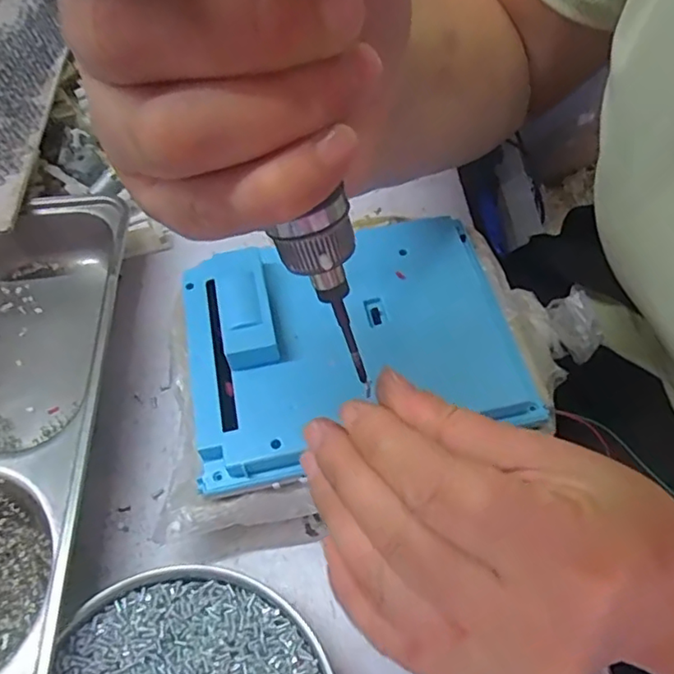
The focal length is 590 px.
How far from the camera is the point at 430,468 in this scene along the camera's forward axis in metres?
0.163

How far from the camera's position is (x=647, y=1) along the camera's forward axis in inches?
9.53

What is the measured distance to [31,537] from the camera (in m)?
0.277

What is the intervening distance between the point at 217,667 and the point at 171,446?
0.114 m

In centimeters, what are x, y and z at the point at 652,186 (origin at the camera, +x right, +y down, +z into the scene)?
(13.7, -6.5, 25.5)

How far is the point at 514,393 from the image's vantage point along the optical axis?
0.943ft

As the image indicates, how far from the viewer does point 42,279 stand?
0.386 m

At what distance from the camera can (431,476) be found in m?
0.162

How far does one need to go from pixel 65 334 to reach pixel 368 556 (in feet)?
0.846

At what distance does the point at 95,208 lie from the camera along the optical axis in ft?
1.214

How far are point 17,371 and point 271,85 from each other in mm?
300

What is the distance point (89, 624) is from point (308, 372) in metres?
0.145

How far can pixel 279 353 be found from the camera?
281 mm

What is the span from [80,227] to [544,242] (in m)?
0.347

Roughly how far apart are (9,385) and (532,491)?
0.306 m

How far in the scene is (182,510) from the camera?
268mm

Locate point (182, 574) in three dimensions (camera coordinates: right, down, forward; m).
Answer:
(-0.070, 0.108, 0.269)

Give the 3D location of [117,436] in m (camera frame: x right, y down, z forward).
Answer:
(-0.121, 0.055, 0.330)
